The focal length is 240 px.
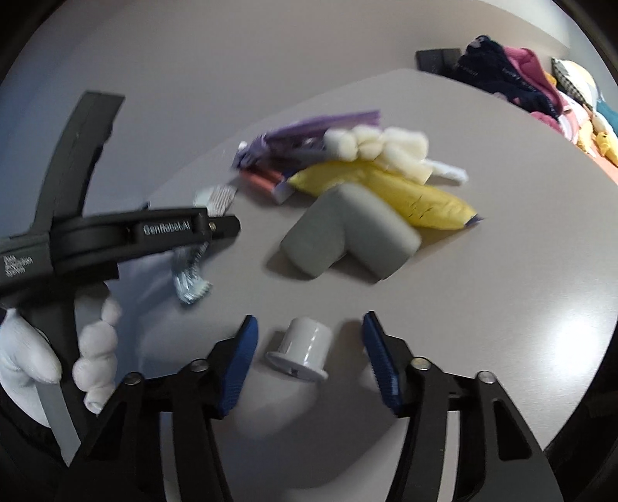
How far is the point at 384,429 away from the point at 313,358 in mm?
55

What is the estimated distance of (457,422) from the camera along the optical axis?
8.1cm

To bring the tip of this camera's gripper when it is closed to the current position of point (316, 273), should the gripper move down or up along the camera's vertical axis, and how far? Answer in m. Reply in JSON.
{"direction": "up", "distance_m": 0.028}

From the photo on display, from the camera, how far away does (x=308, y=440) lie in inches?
3.93

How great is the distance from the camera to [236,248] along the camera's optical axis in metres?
0.190

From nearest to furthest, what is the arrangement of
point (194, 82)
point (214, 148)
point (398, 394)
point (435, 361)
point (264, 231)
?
1. point (398, 394)
2. point (435, 361)
3. point (264, 231)
4. point (194, 82)
5. point (214, 148)

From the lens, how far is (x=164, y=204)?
29.0 cm

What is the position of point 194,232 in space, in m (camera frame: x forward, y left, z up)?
(0.110, 0.059, 0.014)

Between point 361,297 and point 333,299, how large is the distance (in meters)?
0.017

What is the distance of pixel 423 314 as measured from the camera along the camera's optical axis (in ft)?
0.390

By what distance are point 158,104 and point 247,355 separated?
1.199ft

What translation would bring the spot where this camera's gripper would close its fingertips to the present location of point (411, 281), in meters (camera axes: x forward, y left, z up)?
(0.002, -0.058, 0.024)

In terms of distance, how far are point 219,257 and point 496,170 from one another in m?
0.258

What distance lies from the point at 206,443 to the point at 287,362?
2.45 inches

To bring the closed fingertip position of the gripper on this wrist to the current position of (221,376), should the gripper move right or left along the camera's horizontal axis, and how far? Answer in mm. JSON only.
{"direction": "left", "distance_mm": 32}

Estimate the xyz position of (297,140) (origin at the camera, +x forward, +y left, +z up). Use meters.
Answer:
(0.179, 0.010, 0.099)

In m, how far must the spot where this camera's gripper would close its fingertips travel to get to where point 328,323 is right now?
0.010

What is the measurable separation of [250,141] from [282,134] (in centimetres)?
16.3

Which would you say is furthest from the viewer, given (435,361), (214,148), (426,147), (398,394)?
(214,148)

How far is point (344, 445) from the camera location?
0.094m

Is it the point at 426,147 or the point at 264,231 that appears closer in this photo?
the point at 426,147

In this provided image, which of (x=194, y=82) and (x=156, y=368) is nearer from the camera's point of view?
(x=156, y=368)

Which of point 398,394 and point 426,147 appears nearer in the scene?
point 398,394

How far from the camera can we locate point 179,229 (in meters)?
0.101

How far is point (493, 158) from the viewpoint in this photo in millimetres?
159

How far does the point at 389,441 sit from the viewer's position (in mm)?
88

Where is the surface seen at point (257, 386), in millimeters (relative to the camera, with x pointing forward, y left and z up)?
(124, 32, -75)
